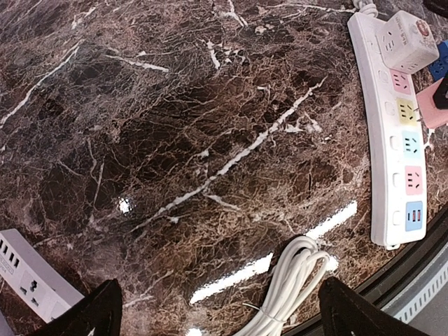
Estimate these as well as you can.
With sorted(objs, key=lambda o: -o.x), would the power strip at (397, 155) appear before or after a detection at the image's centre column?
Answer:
before
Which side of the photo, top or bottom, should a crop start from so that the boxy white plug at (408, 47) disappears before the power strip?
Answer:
top
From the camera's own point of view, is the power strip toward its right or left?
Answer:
right
